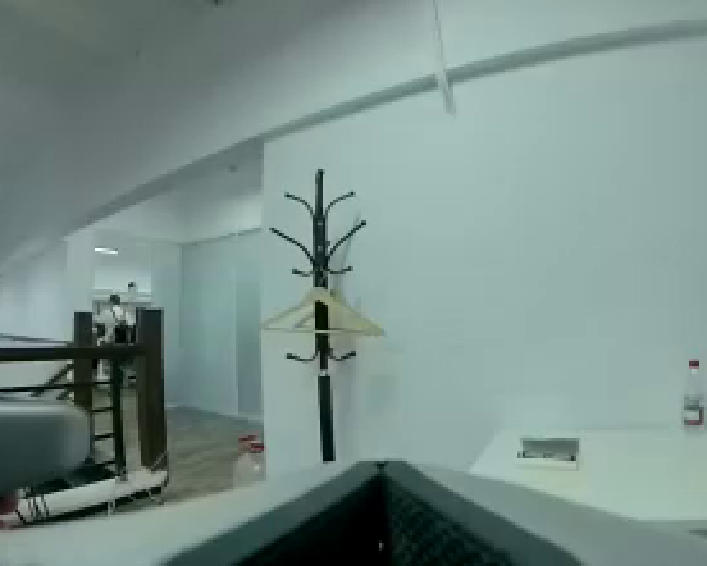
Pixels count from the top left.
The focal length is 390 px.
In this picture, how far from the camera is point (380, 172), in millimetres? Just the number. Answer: 1692
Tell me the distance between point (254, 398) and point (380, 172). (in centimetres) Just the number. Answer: 386.3
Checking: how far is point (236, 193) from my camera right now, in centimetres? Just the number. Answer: 510.3
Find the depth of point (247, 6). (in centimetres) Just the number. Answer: 231.7
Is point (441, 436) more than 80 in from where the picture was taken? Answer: no
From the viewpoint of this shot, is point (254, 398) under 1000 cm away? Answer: yes
